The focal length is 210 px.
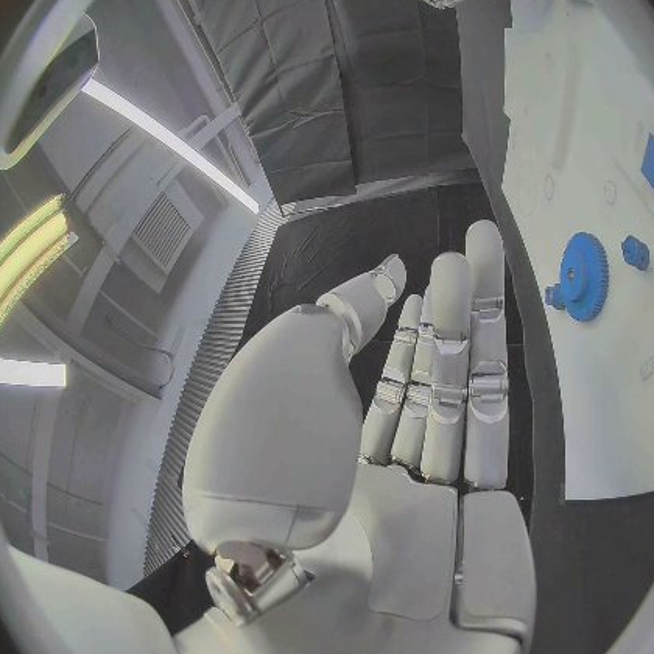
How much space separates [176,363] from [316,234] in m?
1.241

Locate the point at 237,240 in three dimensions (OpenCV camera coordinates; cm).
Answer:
(-81.8, -63.0, 179.8)

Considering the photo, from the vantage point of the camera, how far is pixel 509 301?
1.925 feet

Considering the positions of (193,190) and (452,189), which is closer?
(452,189)

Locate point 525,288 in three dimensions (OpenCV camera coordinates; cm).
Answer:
(28.0, -4.8, 21.8)

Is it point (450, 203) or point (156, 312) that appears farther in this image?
point (156, 312)

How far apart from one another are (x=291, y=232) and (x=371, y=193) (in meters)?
0.563

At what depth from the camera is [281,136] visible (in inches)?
40.80

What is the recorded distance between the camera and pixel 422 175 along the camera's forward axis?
1.032m

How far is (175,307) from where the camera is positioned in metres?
1.612

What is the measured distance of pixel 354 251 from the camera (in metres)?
1.027

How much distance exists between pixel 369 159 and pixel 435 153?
367 mm

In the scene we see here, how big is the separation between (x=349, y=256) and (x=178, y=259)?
5.855ft

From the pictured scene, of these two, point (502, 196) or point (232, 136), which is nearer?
point (502, 196)

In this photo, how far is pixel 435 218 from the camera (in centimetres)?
88.0

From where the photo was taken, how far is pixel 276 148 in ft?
3.610

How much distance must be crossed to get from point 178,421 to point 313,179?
1.487 meters

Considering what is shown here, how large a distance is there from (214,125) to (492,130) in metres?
2.419

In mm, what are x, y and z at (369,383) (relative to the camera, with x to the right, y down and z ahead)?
(147, 157, 710)

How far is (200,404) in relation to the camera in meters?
1.106

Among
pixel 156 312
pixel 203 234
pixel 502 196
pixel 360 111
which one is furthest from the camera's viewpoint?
pixel 203 234

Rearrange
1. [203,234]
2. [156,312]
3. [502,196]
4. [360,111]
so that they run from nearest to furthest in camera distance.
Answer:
[502,196]
[360,111]
[156,312]
[203,234]

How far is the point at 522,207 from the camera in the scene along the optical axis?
199 millimetres
